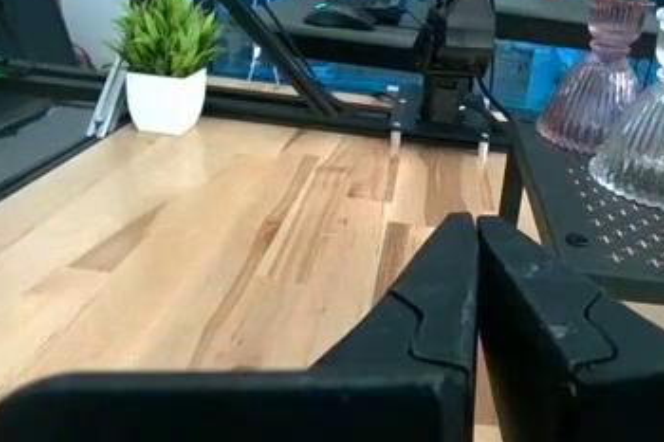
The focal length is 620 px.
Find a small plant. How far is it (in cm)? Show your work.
Location: (167, 25)
Edge pixels: (134, 71), (196, 2)
Apparent span = sqrt((196 - 134)^2 + (71 - 2)^2) = 93 px
Physical span ≈ 10.1 cm
Distance = focal length * physical span / apparent span = 620 * 10.1 / 93 = 67.3 cm
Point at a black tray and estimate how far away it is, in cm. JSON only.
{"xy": [638, 245], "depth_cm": 25.8}
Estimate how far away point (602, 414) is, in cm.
5.2
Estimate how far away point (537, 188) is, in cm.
30.5
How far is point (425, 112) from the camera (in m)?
0.769
